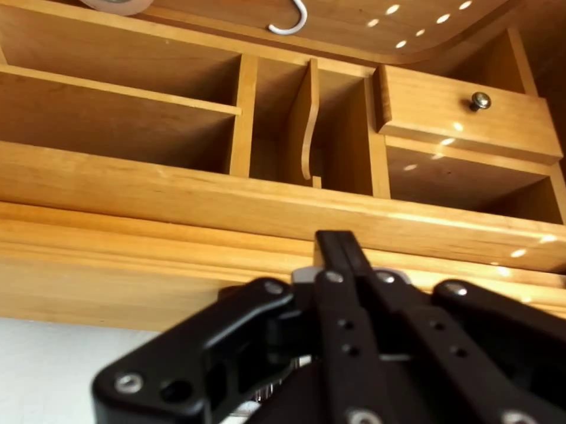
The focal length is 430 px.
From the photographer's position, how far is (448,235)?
13.93 inches

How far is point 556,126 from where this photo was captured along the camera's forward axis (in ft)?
1.921

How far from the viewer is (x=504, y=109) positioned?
49.0 centimetres

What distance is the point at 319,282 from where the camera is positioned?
4.98 inches

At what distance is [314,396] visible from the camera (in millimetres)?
85

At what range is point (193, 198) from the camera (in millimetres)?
307

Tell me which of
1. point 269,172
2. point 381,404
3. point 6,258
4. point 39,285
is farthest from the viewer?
point 269,172

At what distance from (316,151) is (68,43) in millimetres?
310

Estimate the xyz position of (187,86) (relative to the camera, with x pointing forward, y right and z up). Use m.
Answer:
(0.484, -0.108, 0.143)

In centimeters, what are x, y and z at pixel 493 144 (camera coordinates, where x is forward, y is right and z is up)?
(46.7, 21.8, 7.0)

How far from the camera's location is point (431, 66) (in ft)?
2.104

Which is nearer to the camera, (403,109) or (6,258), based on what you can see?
(6,258)

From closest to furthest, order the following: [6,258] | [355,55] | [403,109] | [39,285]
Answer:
[6,258] < [39,285] < [403,109] < [355,55]

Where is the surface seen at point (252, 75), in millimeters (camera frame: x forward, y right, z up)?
(452, -33, 143)

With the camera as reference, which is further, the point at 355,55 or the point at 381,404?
the point at 355,55

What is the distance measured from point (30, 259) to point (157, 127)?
19.6cm

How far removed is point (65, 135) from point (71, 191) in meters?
0.179

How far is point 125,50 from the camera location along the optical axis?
44.8cm

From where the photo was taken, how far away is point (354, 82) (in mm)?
495

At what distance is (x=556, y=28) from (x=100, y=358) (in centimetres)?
71.2

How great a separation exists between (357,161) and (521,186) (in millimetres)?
198

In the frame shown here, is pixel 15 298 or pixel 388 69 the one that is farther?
pixel 388 69

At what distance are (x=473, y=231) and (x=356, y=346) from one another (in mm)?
293
